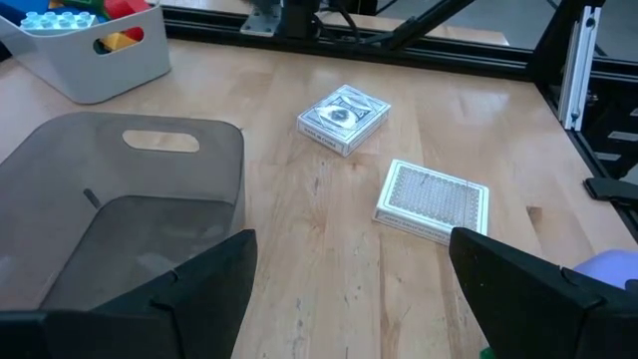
The sideways direction that takes the gripper toward the white bin @ x=95, y=55 is left.
Going from the white bin @ x=95, y=55 to the grey tub @ x=119, y=208 in camera left/right, up/down and forward/back terms: 2.6 inches to the right, 6.1 inches down and 2.5 inches back.
